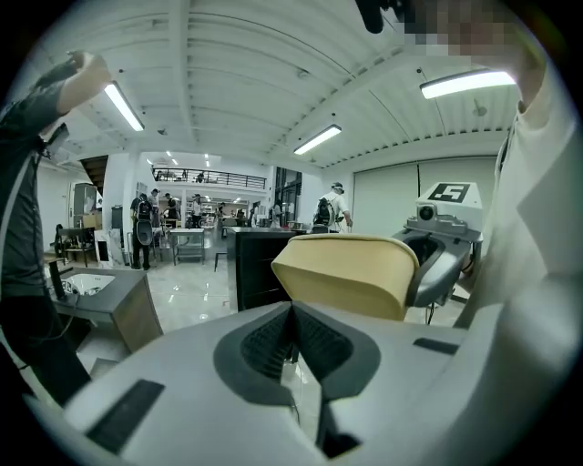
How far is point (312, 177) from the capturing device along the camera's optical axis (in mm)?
4854

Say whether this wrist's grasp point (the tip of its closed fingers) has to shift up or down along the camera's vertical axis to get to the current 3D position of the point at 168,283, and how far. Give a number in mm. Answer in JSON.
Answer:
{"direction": "down", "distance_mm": 806}

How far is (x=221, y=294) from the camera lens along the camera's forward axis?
6.236 ft

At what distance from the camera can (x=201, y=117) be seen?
1.813m

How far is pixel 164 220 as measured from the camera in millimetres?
3284

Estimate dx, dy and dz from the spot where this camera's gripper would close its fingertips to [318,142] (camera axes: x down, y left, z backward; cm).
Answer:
(-181.1, -49.7, -221.0)

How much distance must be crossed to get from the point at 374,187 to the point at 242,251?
3.800 meters

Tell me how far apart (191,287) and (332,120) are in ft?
12.473

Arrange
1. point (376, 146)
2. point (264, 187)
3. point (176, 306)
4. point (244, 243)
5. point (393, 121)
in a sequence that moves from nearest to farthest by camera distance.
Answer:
1. point (244, 243)
2. point (176, 306)
3. point (393, 121)
4. point (376, 146)
5. point (264, 187)

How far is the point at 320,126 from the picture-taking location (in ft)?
7.410

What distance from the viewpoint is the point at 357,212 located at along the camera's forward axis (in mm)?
3730

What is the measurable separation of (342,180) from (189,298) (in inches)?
179.45

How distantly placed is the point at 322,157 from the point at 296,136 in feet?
4.010

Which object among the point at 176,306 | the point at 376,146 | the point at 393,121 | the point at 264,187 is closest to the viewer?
the point at 176,306

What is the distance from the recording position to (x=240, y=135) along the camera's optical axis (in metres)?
2.623

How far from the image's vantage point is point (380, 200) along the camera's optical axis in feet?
10.326

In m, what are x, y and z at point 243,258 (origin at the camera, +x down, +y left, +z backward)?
(0.127, 0.246, -0.675)

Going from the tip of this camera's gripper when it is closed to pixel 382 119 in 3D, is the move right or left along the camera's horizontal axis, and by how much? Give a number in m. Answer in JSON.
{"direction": "right", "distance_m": 1.598}

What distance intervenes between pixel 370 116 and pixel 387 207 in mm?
2114

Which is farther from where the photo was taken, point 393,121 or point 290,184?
point 290,184

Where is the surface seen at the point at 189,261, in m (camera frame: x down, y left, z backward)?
(0.681, 2.535, -2.901)

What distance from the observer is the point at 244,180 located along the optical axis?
4842mm

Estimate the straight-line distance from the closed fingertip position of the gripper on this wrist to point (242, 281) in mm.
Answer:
657

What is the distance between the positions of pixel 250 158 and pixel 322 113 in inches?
90.62

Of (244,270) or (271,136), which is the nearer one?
(244,270)

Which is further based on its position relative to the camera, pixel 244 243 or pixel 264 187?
pixel 264 187

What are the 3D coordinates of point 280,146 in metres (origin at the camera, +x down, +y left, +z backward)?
(-2.216, 0.299, -3.139)
